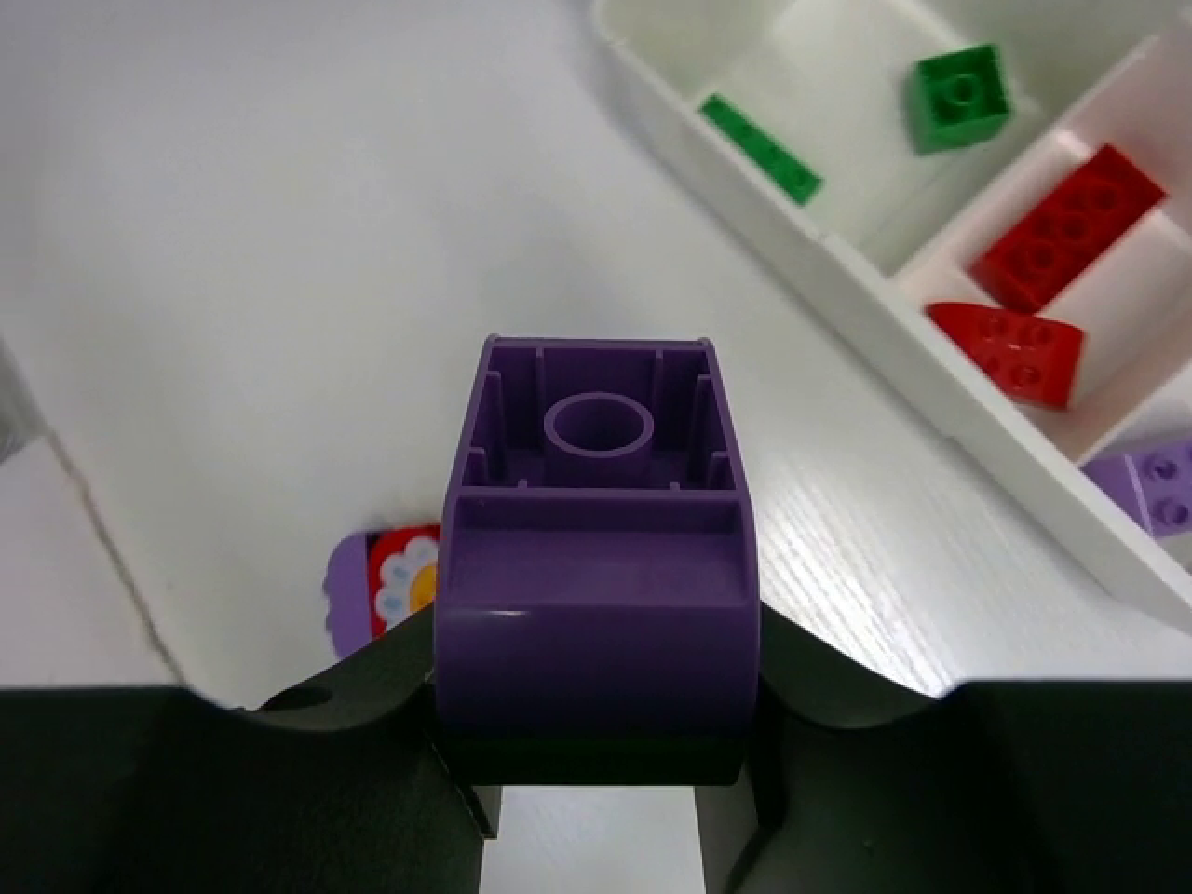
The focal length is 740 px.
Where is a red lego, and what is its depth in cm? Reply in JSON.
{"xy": [1107, 194], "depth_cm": 28.0}
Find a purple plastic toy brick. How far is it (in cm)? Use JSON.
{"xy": [598, 609], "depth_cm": 7.0}
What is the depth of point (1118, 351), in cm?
29.5
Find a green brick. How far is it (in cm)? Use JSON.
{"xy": [958, 97], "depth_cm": 29.9}
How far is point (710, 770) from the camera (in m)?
0.080
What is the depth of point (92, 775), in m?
0.031
